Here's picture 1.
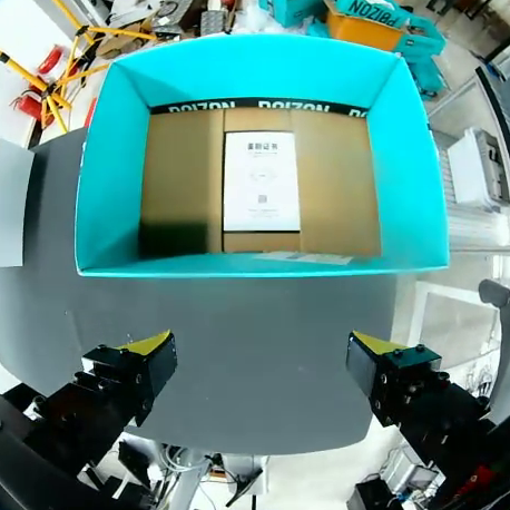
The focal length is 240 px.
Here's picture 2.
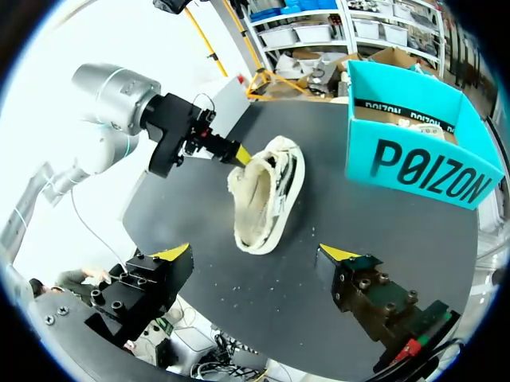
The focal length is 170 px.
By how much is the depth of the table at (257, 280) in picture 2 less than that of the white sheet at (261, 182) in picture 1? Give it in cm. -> 6.2
